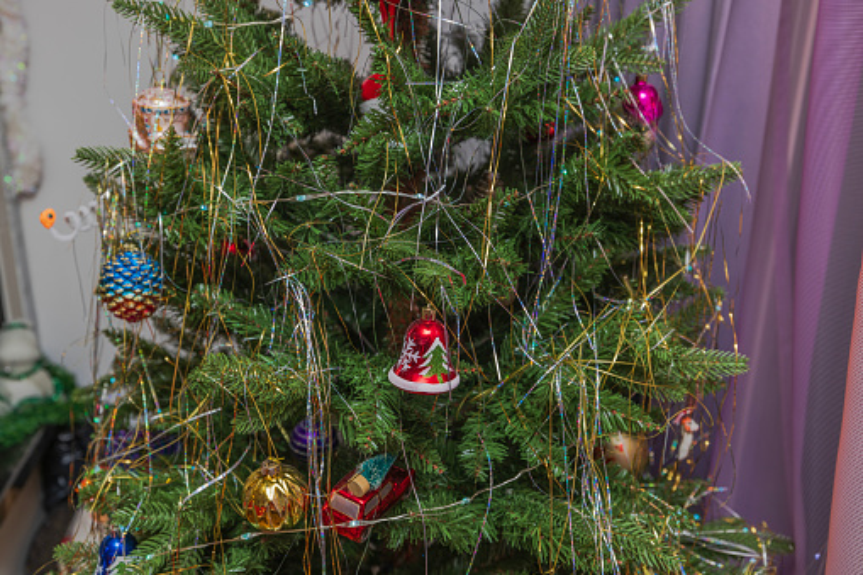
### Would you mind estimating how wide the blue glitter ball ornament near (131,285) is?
About 61mm.

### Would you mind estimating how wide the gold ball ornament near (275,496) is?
About 59mm.

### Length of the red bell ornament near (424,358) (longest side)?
around 78mm

